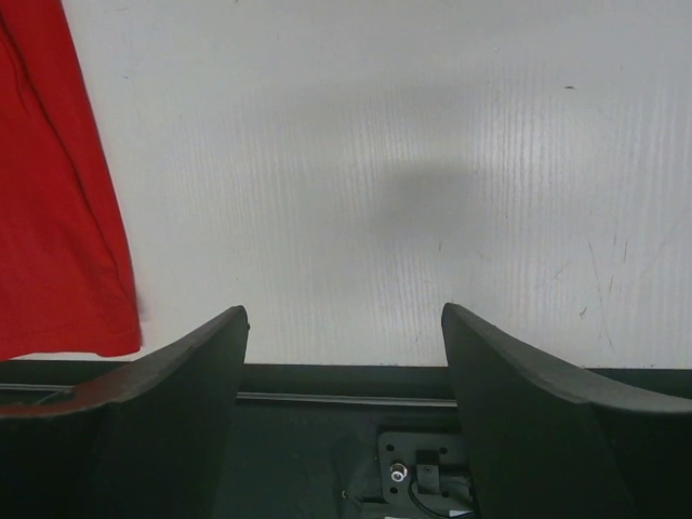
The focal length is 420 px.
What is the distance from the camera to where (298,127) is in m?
0.280

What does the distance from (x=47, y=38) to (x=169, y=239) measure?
16.1 cm

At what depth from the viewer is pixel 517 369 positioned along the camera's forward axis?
88mm

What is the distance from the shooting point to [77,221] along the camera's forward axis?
33.0cm

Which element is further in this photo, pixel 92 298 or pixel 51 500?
pixel 92 298

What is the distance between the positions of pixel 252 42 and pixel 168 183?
0.383 ft

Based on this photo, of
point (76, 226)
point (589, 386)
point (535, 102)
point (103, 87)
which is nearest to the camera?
point (589, 386)

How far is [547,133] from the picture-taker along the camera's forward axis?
9.87 inches

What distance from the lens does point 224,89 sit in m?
0.284

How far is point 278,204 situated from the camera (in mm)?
298

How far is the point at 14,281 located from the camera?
1.168ft

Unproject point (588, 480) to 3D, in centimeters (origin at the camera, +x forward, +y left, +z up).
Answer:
(6.2, -3.6, -3.2)

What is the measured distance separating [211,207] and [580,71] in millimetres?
253

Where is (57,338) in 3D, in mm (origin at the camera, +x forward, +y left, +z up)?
(366, 254, -65)

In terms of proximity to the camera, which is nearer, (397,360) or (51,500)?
(51,500)

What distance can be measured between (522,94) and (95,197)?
310 mm

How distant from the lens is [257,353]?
334 millimetres
